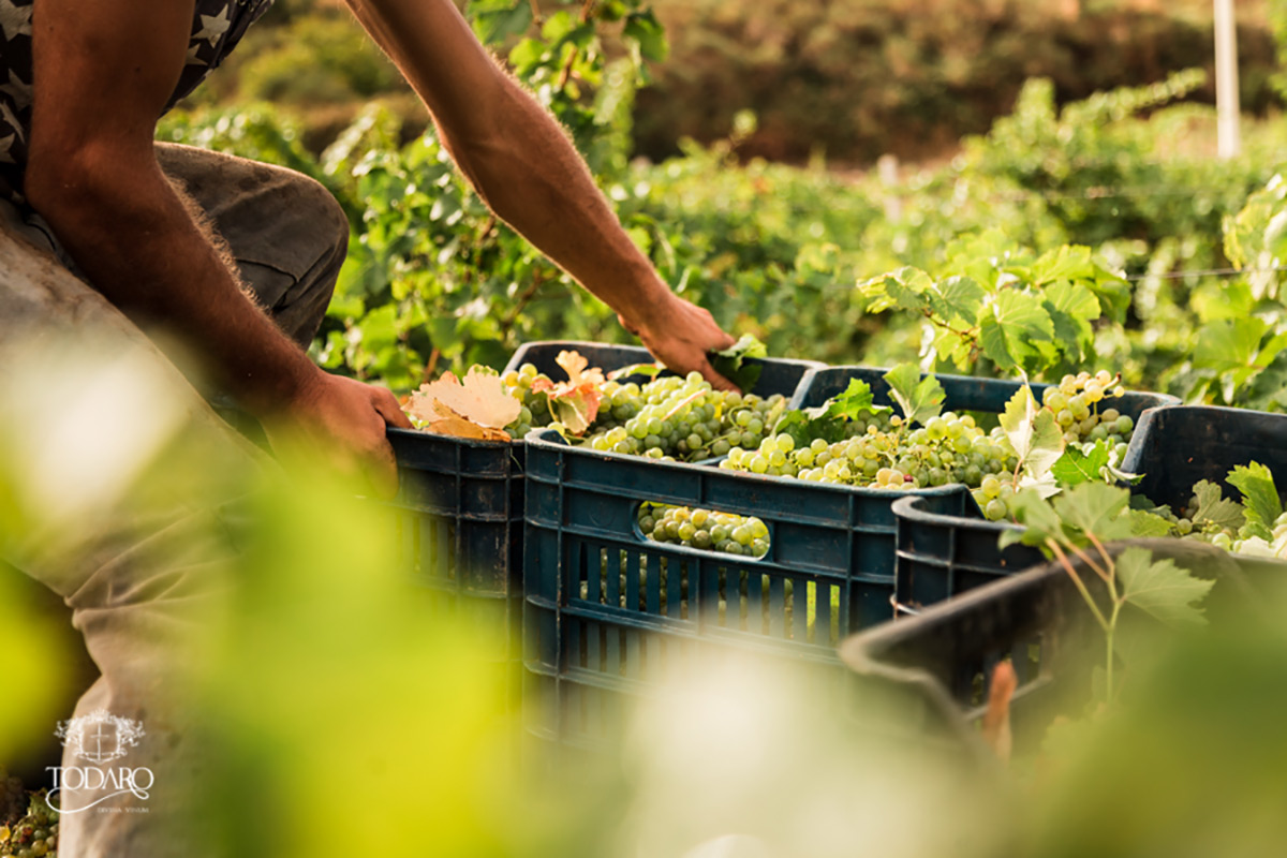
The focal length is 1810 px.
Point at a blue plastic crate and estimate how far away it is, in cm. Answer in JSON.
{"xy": [697, 591], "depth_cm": 143.9}
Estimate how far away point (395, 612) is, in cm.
73.6
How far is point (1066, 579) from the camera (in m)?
1.133
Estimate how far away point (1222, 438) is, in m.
1.587
